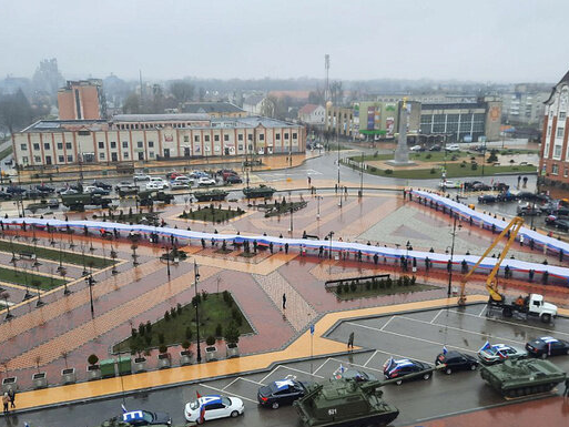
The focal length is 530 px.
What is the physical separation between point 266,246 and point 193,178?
117 ft

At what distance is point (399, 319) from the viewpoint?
31376 millimetres

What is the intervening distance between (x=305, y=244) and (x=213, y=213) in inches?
606

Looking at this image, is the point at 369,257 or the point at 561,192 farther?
the point at 561,192

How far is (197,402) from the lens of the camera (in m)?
22.0

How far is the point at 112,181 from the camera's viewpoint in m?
78.8

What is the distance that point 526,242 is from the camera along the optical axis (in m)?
46.1

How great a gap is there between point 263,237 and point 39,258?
18.2 metres

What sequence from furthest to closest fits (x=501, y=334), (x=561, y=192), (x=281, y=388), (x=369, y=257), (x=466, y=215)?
(x=561, y=192) → (x=466, y=215) → (x=369, y=257) → (x=501, y=334) → (x=281, y=388)

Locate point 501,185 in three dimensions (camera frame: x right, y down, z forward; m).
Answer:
(28.34, -3.57, 69.04)

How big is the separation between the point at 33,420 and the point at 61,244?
26.3m

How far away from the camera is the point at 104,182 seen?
78030 mm

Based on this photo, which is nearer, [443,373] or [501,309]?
[443,373]

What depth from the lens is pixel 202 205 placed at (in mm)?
61677

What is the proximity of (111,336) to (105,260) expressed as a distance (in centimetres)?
1403

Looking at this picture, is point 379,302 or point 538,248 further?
point 538,248

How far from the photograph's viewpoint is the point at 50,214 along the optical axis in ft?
189

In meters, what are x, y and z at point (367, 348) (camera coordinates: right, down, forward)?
(4.42, 7.20, 27.77)

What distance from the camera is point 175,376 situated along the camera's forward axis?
25.2m

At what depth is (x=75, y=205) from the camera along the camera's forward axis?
59.3m

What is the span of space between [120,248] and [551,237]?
121 feet

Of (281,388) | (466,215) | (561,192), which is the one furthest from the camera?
(561,192)

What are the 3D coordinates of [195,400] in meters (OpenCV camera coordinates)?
(-3.90, 8.23, 22.93)
